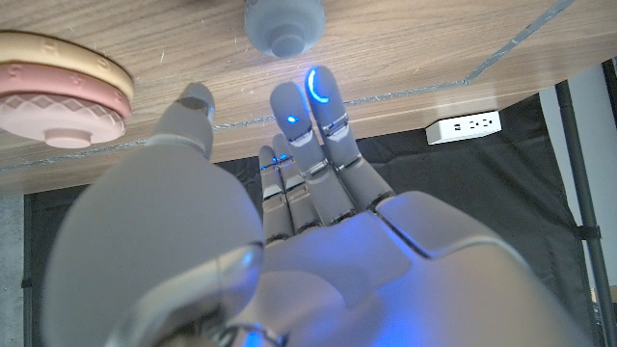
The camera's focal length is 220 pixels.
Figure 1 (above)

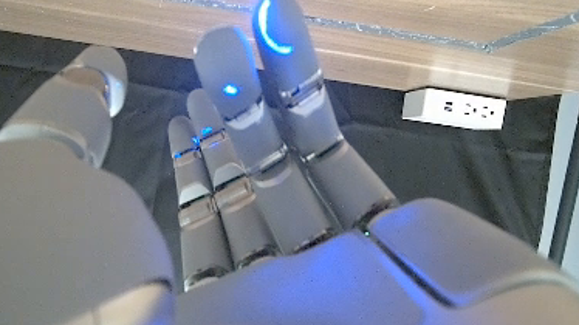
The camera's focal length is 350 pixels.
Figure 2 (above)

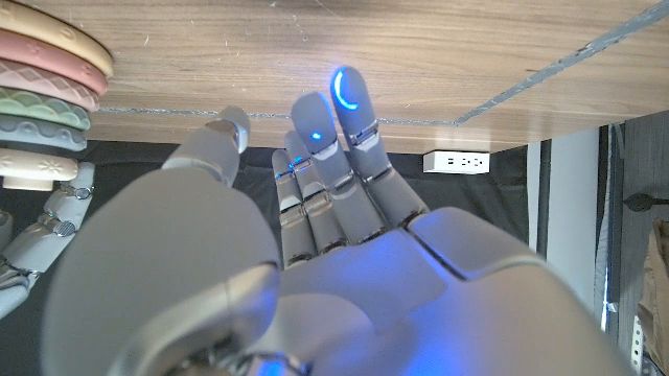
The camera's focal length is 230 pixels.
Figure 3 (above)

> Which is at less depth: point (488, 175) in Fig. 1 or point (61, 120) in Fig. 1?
point (61, 120) in Fig. 1
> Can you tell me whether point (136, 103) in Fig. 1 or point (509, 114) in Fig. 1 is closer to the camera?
point (136, 103) in Fig. 1
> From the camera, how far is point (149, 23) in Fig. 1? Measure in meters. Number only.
0.156
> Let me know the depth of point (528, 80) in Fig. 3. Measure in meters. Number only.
0.240
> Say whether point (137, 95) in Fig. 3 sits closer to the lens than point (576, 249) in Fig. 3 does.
Yes.
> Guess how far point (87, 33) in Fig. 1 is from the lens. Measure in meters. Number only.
0.155
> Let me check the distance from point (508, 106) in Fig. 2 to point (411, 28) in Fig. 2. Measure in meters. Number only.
0.390
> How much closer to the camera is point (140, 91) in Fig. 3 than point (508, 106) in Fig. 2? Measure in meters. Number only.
0.337
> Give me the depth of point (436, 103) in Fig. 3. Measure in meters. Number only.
0.305
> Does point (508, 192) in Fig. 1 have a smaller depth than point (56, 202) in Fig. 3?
No.
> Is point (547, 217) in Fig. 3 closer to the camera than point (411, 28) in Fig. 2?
No.
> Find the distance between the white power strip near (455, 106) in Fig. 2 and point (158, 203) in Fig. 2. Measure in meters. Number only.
0.517
